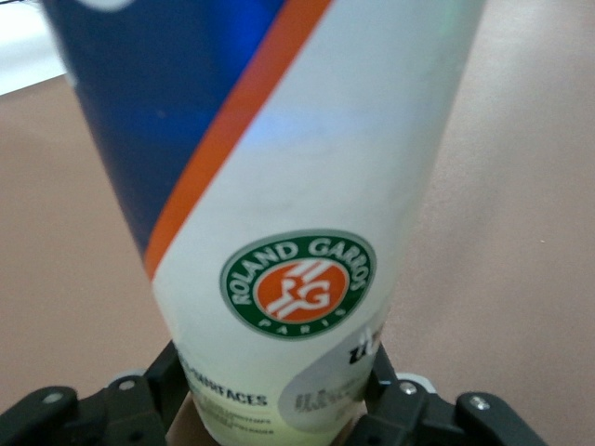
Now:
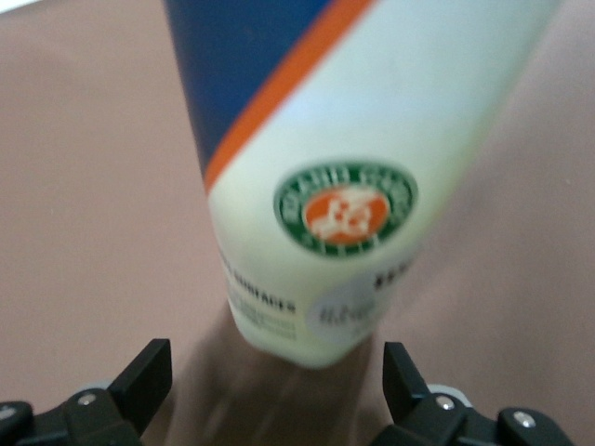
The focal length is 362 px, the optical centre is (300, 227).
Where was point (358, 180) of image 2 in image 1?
moved
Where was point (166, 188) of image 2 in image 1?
[124, 265]
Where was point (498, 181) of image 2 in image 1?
[470, 242]
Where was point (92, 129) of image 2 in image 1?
[56, 207]
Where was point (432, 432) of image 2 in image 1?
on the gripper
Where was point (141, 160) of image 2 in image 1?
[102, 237]
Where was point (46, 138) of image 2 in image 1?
[7, 218]
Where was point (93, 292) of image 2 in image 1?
[27, 388]
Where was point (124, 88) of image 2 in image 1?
[94, 165]
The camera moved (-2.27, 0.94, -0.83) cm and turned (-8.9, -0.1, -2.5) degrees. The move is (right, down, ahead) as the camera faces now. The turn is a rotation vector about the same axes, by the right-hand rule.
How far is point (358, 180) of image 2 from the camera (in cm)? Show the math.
Same point in image 1: it moved, so can't triangulate
Depth by eye ~ 7.9 cm
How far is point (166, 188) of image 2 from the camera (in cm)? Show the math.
Same point in image 1: (124, 265)
Lens distortion: small
With the camera's turn undone = (124, 265) rotated by (8.9, 0.1, 2.5) degrees = (125, 201)
Shift in x = 125 - 166 = -41 px
Pixels from centre = 125 - 300 = -175 px
Depth = (focal length * move right - pixels from centre * move ahead) / shift = (362 * (-2.27) - (-175) * (-0.83)) / (-41) = (-821.74 - 145.25) / (-41) = -966.99 / (-41) = 23.6 cm
